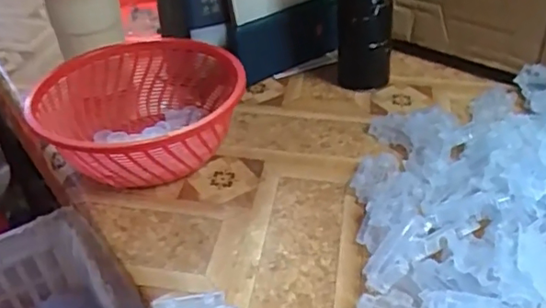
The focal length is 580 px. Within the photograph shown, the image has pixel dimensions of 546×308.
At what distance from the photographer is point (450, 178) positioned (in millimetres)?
509

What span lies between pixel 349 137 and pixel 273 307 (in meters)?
0.23

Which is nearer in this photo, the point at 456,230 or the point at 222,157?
the point at 456,230

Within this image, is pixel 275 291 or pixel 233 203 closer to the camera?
pixel 275 291

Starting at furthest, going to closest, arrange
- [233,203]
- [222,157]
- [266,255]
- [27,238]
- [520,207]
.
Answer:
1. [27,238]
2. [222,157]
3. [233,203]
4. [266,255]
5. [520,207]

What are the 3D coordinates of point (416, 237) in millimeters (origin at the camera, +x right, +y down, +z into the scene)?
(113, 66, 445)

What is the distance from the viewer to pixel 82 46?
0.68 meters

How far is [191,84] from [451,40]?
0.33 meters

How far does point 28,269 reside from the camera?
1011mm

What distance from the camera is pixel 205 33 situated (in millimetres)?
701

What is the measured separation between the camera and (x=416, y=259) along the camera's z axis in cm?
43.9

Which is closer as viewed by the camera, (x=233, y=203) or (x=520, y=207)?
(x=520, y=207)

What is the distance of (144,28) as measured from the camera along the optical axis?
878 mm

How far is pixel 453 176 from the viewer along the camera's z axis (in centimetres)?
51.2

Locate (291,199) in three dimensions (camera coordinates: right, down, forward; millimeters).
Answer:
(18, 43, 547)

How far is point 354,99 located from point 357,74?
0.102ft

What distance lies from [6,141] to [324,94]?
1.14m

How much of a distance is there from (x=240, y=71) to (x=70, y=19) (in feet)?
0.65

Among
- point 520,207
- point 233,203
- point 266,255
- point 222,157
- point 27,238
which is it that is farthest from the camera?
point 27,238

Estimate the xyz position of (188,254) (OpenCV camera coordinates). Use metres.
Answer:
(-0.071, 0.086, 0.505)

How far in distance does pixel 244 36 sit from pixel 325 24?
4.49 inches

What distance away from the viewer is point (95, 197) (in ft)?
1.87

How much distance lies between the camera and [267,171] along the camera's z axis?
1.931 ft
